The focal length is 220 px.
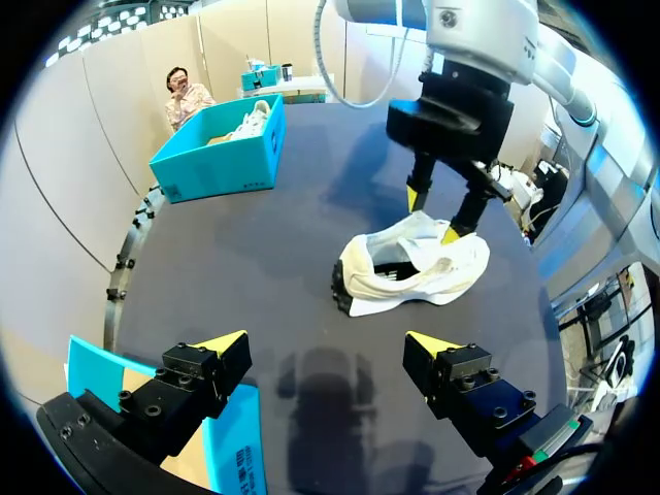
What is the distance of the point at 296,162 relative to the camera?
0.54 m

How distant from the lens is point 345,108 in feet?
2.65

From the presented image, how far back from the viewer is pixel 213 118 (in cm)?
59.2

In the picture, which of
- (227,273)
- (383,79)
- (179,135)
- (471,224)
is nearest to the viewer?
(471,224)

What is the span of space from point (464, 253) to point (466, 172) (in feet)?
0.57

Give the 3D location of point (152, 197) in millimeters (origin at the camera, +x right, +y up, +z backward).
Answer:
(-1820, 573, -1663)

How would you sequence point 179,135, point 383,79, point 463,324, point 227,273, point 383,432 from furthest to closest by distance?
point 383,79 → point 179,135 → point 227,273 → point 463,324 → point 383,432

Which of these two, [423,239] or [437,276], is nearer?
[437,276]

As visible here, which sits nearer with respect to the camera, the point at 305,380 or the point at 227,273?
the point at 305,380

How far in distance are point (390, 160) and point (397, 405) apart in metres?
0.58

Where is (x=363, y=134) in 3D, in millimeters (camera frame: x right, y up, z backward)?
(119, 396, -648)

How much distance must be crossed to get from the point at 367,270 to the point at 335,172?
345mm

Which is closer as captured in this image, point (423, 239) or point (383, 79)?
point (423, 239)

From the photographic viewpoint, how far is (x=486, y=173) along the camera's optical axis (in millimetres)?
145

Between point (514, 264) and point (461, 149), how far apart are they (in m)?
0.43

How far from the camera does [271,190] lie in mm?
478

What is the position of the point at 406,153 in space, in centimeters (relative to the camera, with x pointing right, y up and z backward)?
(24.1, 30.4, -58.6)

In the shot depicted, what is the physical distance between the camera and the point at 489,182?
142 mm

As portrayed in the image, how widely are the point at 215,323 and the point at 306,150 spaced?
511mm

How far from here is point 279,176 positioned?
0.51 metres

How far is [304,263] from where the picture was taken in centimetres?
37.0

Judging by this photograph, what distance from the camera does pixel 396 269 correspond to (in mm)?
323

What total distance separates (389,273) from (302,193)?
0.27 m
